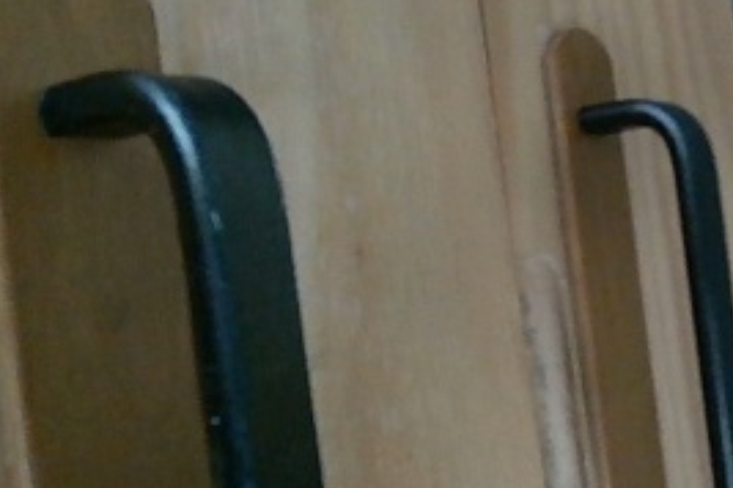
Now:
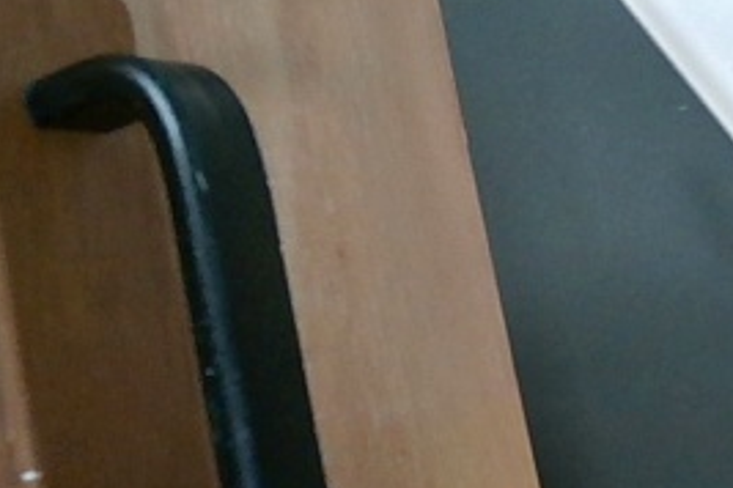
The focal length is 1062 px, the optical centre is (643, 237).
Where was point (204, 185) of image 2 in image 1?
moved
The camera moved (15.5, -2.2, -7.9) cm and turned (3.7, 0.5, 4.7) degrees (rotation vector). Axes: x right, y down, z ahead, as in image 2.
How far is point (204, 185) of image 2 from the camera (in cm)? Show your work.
In image 1: it moved, so can't triangulate
Depth ≈ 13.9 cm
